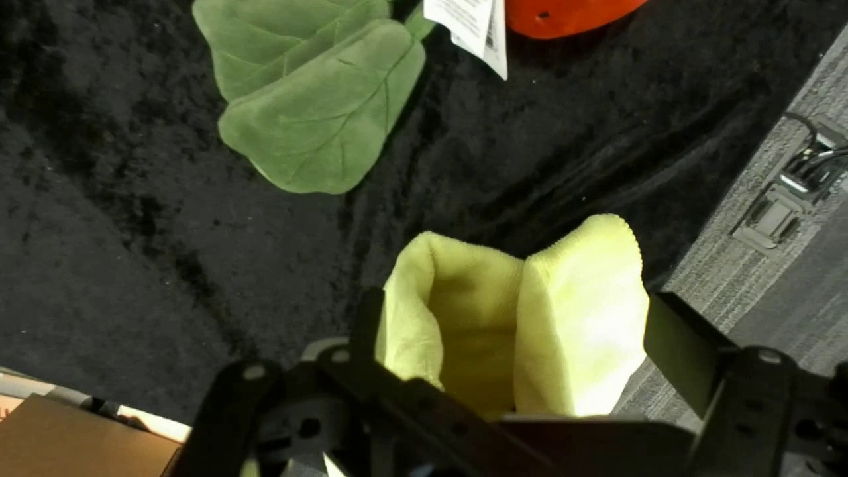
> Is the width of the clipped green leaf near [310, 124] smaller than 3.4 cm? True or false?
false
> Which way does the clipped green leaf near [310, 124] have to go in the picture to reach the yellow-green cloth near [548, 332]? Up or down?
down
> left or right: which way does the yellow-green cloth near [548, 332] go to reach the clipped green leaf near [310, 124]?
left
